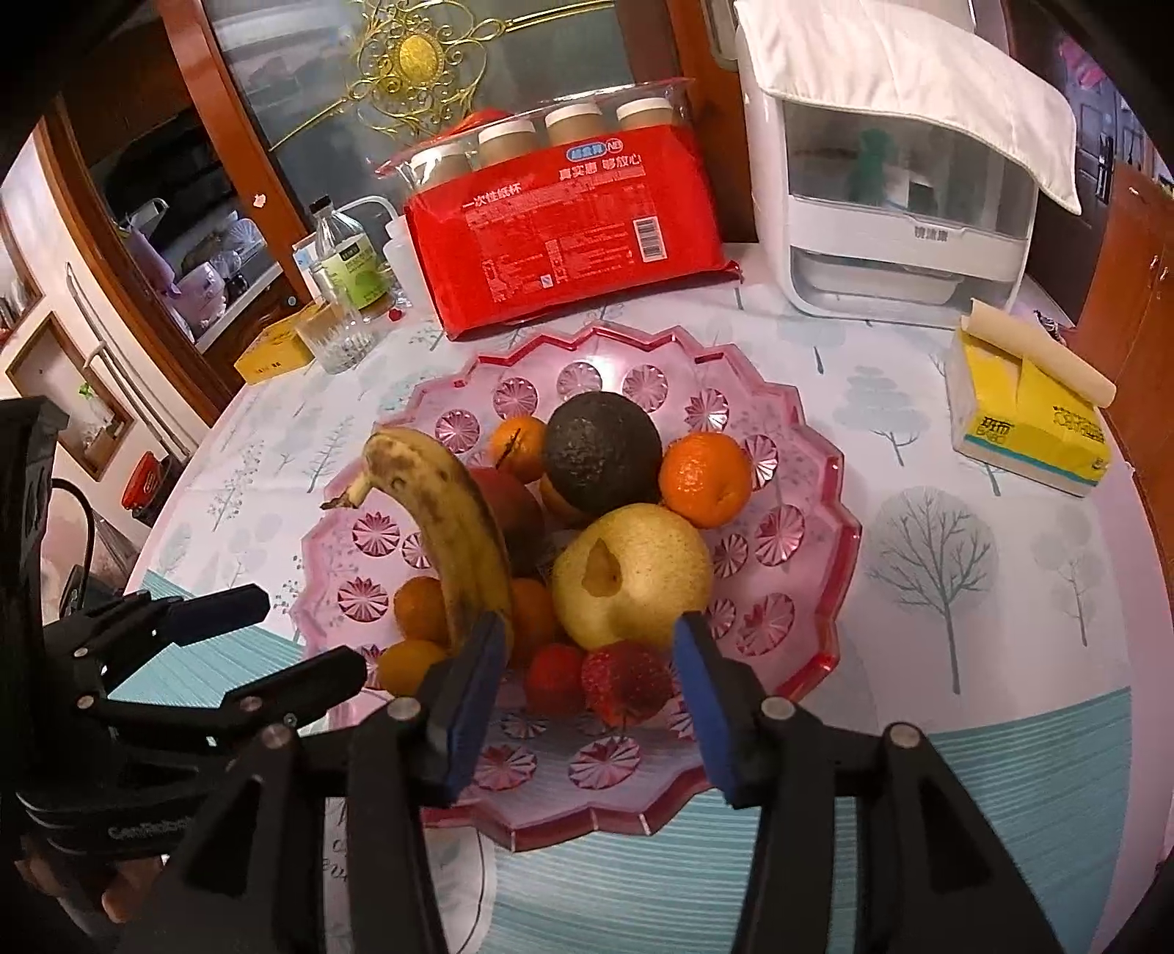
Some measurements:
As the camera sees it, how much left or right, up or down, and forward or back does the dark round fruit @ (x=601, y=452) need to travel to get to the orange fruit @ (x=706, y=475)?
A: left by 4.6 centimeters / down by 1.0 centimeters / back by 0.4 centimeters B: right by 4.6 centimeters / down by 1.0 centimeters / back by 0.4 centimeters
B
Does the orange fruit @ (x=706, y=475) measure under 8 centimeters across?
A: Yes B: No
A
